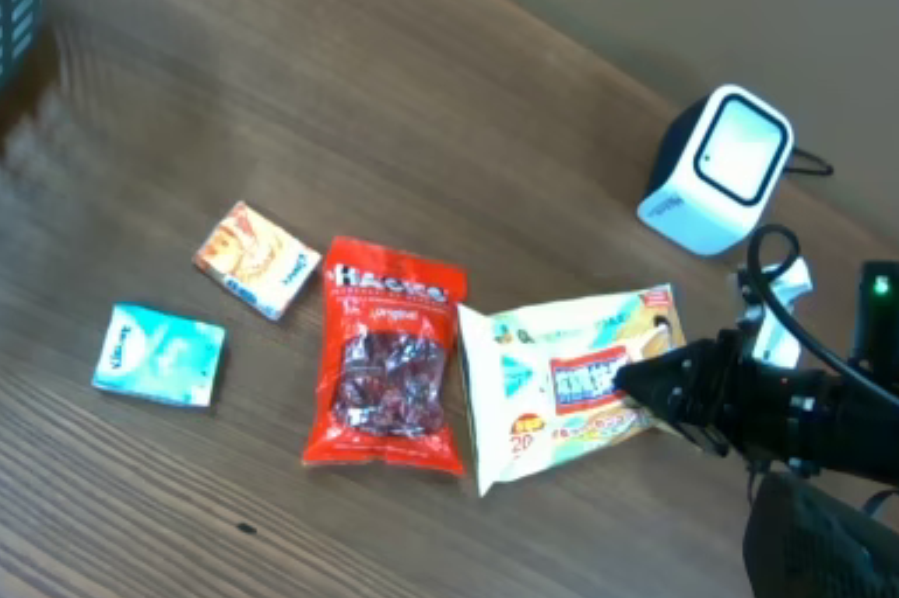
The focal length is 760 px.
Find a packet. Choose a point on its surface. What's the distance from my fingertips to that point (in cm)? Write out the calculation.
Where the fingertips would meet: at (362, 514), depth: about 9.5 cm
Packet: at (547, 351), depth: about 56.7 cm
Ahead = object depth - fingertip depth = 56.7 - 9.5 = 47.2 cm
Right of the fingertips: about 13.4 cm
Down from the fingertips: about 4.5 cm
Distance = sqrt(ahead^2 + right^2 + down^2) = sqrt(47.2^2 + 13.4^2 + 4.5^2) = 49.3 cm
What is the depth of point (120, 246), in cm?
52.7
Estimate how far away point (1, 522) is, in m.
0.45
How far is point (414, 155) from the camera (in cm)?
62.7
